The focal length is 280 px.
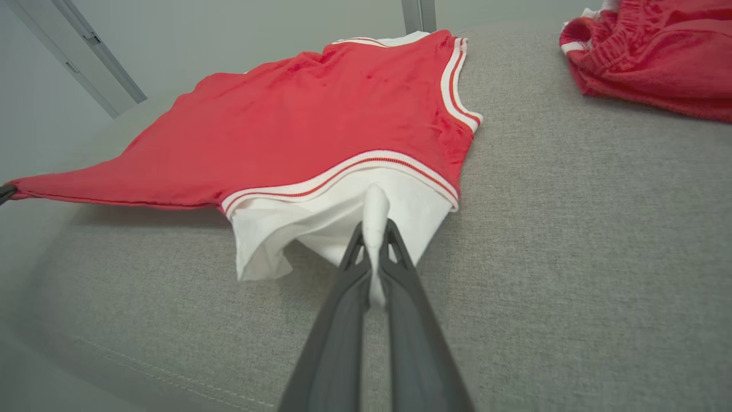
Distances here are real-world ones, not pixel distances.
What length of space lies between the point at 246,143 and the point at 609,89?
0.288 meters

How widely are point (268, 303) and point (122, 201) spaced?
0.578ft

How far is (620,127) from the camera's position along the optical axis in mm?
178

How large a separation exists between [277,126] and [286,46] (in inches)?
21.47

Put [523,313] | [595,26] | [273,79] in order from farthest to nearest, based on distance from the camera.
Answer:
[273,79], [595,26], [523,313]

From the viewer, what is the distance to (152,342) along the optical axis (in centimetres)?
18.2

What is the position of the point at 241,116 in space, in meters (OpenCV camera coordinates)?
(-0.137, -0.097, 0.309)

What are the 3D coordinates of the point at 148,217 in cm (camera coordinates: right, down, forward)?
(-19.8, 1.2, 25.2)

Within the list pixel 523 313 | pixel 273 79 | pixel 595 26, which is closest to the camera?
pixel 523 313

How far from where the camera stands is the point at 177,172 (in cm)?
24.9

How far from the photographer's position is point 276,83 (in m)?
0.343

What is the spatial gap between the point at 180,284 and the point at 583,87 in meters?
0.325

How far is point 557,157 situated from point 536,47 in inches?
6.33

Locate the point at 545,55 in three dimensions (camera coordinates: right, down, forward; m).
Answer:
(0.165, -0.137, 0.253)

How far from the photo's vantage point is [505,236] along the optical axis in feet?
0.503

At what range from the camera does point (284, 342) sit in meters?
0.156

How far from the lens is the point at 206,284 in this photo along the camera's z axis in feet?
0.626

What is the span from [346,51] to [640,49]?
27.2 centimetres

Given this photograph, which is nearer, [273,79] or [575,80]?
[575,80]

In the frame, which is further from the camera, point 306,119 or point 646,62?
point 306,119

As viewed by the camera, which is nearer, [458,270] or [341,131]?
[458,270]

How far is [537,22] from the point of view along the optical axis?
31.2 centimetres

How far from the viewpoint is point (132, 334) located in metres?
0.189
